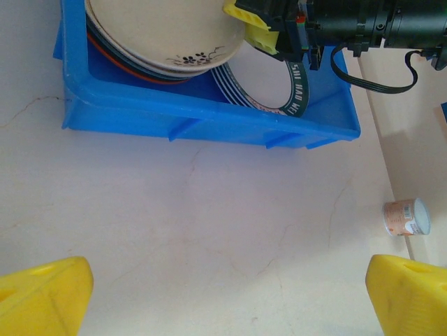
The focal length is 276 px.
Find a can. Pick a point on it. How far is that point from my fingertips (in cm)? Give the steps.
Where the fingertips would meet: pixel (228, 270), depth: about 9.4 cm
Can: pixel (403, 217), depth: about 55.2 cm
Forward = object depth - fingertip depth = 55.2 - 9.4 = 45.8 cm
Right of the fingertips: about 36.2 cm
Down from the fingertips: about 6.8 cm
Straight-line distance = sqrt(forward^2 + right^2 + down^2) = sqrt(45.8^2 + 36.2^2 + 6.8^2) = 58.8 cm
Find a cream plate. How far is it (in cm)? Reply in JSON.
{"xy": [160, 34], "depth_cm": 28.0}
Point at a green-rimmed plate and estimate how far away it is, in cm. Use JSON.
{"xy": [293, 84], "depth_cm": 42.1}
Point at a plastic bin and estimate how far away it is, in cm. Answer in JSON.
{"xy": [209, 119], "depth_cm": 22.3}
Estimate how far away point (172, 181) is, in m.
0.289
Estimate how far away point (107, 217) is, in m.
0.240
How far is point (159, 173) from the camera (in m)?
0.282
